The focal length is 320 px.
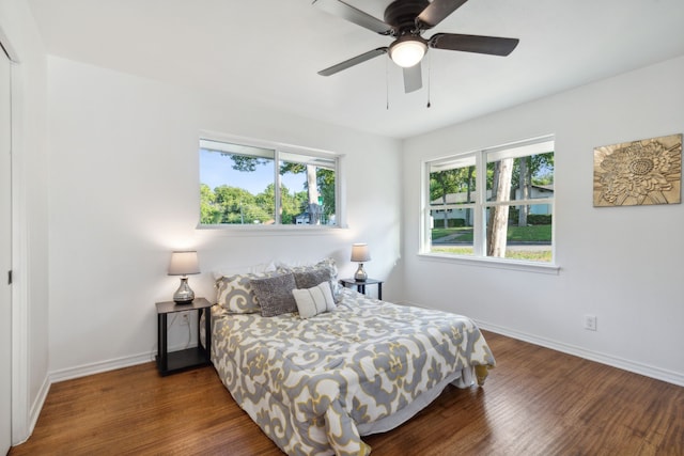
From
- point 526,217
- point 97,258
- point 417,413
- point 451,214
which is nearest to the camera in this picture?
point 417,413

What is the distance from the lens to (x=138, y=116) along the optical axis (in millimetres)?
2912

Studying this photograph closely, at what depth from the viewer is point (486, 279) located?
3908 millimetres

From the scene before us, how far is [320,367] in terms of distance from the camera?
182 centimetres

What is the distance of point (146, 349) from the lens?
2.96 metres

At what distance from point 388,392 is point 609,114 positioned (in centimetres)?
309

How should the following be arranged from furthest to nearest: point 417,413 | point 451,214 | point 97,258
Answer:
point 451,214 > point 97,258 > point 417,413

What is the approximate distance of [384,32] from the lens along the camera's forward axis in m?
1.83

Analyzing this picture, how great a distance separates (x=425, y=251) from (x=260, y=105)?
3.00m

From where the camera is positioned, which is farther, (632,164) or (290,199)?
(290,199)

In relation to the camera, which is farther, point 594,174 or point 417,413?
point 594,174

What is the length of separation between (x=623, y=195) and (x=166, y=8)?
3798 mm

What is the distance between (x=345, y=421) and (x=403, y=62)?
1.98m

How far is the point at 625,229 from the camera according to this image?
2.85 m

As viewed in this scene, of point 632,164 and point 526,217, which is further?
point 526,217

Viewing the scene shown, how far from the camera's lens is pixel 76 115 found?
2660 mm

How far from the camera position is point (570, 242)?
10.5ft

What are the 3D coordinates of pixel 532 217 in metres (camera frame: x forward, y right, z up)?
(3.59, 2.12, 0.12)

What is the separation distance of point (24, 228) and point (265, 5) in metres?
1.94

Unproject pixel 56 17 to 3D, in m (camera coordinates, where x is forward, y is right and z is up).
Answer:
(2.09, -1.85, 1.36)

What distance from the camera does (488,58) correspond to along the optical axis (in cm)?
253

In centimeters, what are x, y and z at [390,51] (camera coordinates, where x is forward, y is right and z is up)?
(188, 28, 103)

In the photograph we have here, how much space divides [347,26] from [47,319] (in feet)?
10.3
